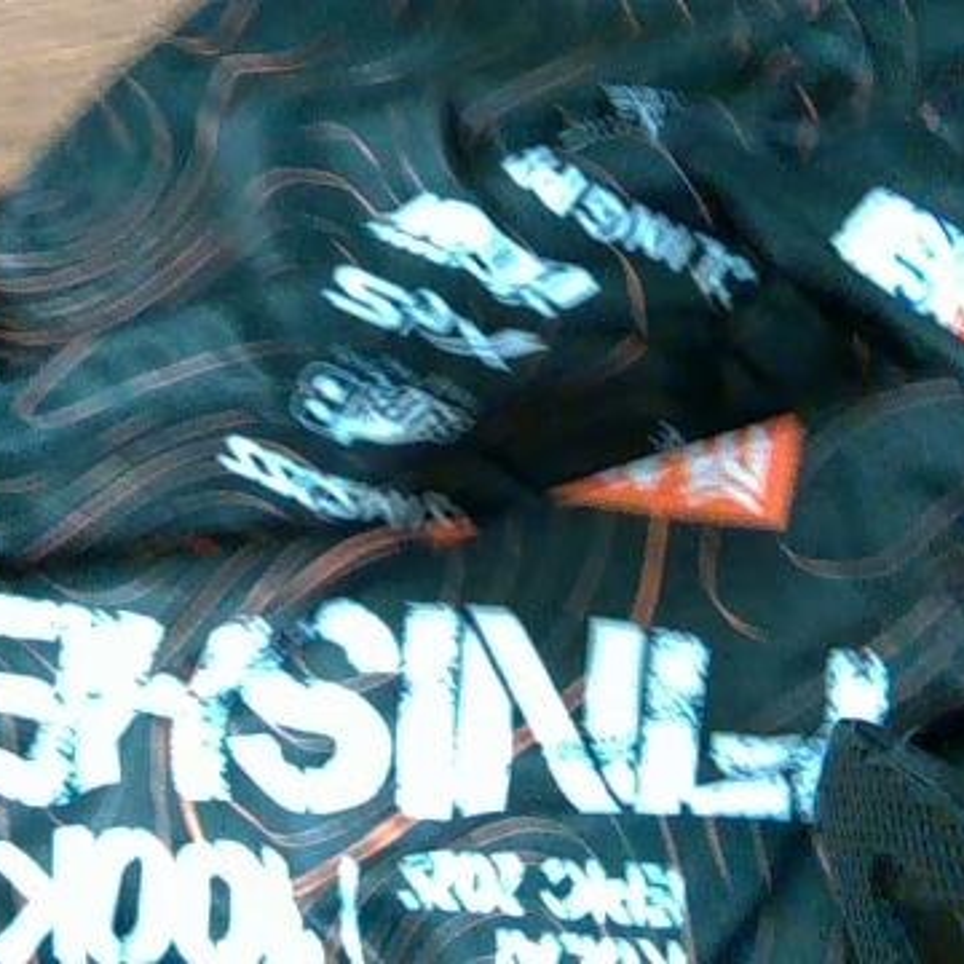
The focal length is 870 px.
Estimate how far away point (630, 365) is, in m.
0.243
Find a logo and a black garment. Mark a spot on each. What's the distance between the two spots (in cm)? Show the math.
Logo: at (440, 228), depth ≈ 25.8 cm
Black garment: at (73, 494), depth ≈ 24.9 cm
Gap across the image ≈ 13.2 cm
Depth gap = 25.8 − 24.9 = 0.9 cm
Straight-line distance = √(gap across the image² + depth gap²) = √(13.2² + 0.9²) = 13.2 cm
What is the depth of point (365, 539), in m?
0.237
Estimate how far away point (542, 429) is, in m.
0.241
